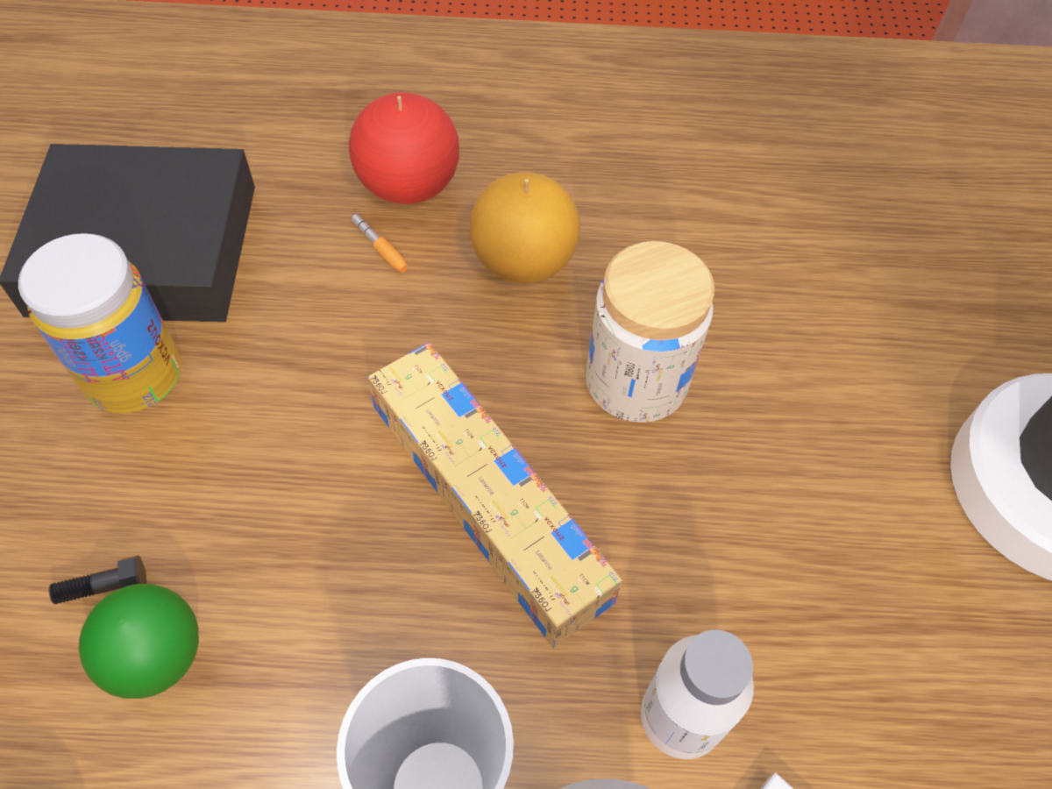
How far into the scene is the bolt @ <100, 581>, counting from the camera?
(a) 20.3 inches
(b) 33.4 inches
(a) 20.3 inches

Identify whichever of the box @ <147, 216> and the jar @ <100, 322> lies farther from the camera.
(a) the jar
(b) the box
(b) the box

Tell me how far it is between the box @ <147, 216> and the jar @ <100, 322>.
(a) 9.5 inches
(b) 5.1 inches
(b) 5.1 inches

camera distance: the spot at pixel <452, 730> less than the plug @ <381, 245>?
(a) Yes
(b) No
(a) Yes

